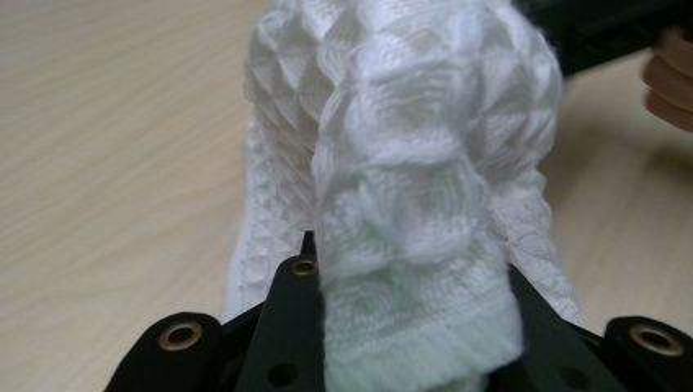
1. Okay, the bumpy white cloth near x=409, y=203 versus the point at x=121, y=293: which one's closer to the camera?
The bumpy white cloth near x=409, y=203.
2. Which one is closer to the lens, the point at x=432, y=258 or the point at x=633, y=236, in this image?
The point at x=432, y=258.
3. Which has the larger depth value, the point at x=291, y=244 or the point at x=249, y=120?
The point at x=249, y=120.
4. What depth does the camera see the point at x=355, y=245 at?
2.4 inches.
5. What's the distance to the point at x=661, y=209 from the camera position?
6.6 inches.
